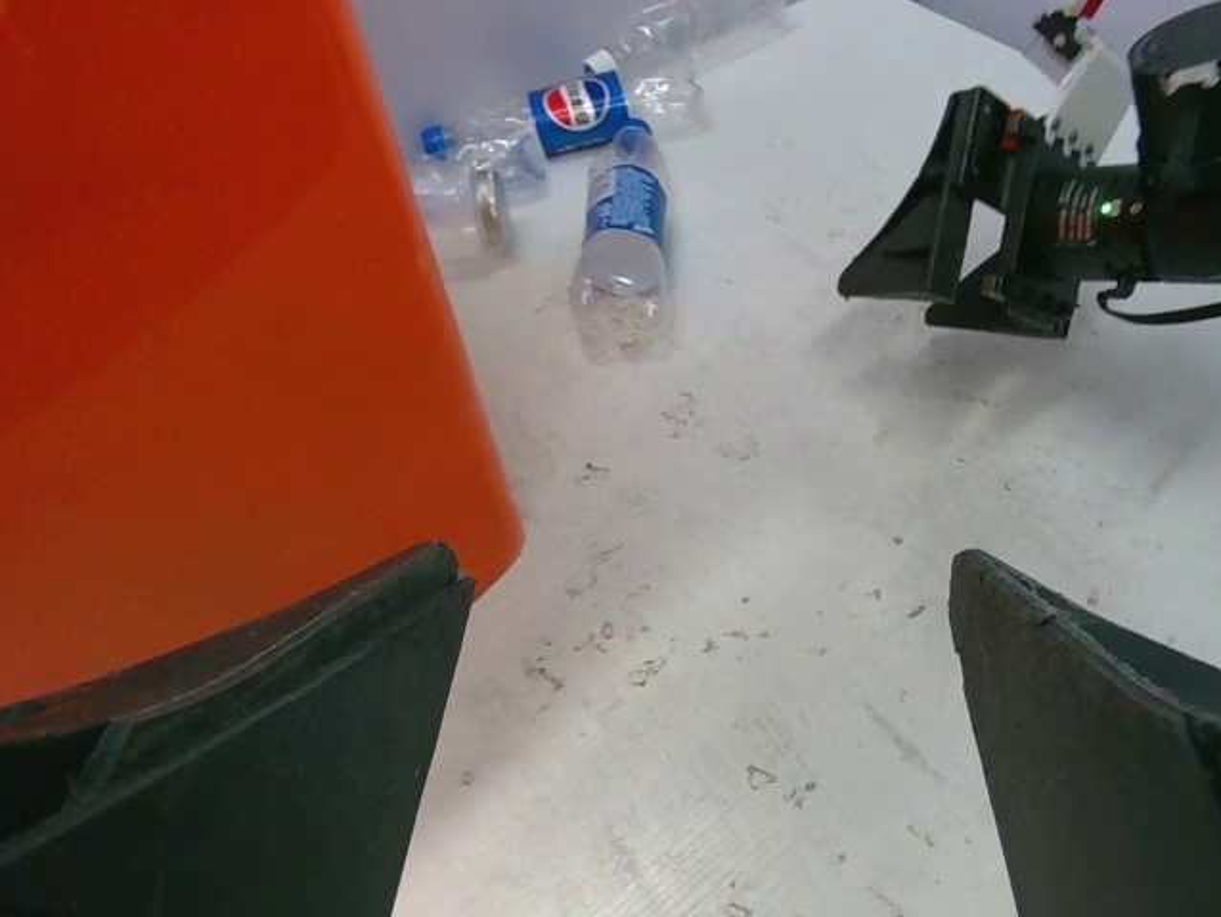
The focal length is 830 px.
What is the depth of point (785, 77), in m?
0.759
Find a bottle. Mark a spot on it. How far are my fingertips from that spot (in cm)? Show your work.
Where the fingertips would meet: at (701, 562), depth ≈ 14.9 cm
Bottle: at (619, 290), depth ≈ 54.4 cm
Forward = object depth - fingertip depth = 54.4 - 14.9 = 39.5 cm
Right of the fingertips ≈ -6.8 cm
Down from the fingertips ≈ -13.4 cm
Total distance = sqrt(forward^2 + right^2 + down^2) = sqrt(39.5^2 + (-6.8)^2 + (-13.4)^2) = 42.3 cm
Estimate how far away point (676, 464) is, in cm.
50.9
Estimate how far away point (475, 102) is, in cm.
69.8
